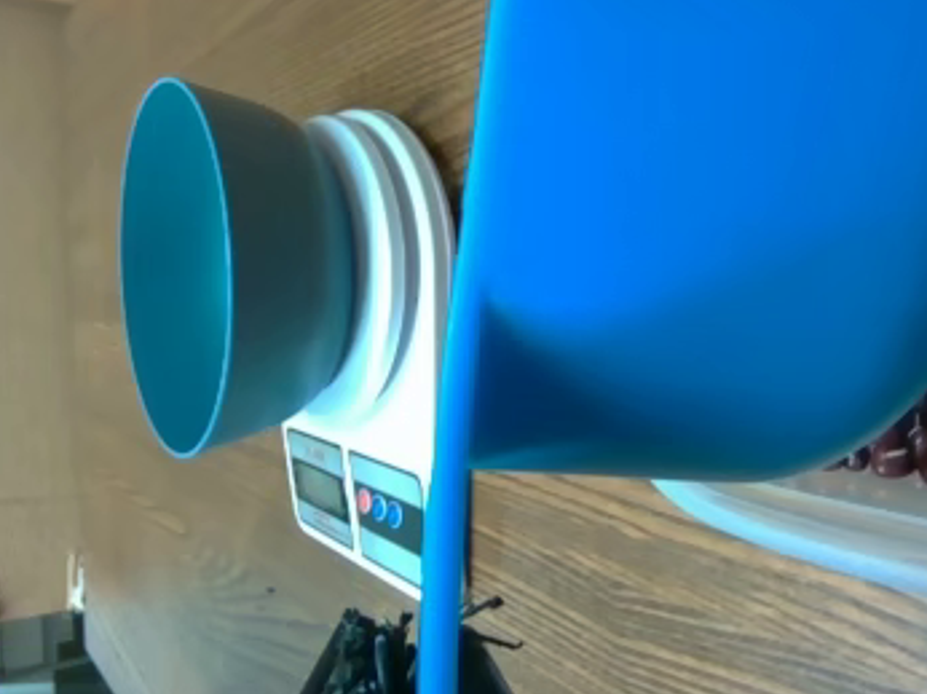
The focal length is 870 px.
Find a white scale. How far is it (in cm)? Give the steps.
Location: (363, 435)
Endpoints: (353, 562), (385, 113)
Span in pixels = √((385 − 353)² + (562 − 113)²) = 450 px
True span ≈ 22.1 cm
Distance = focal length × true span / span in pixels = 870 × 22.1 / 450 = 42.7 cm
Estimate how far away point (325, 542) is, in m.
0.47
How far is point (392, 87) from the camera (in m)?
0.42
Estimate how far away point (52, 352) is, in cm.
113.3
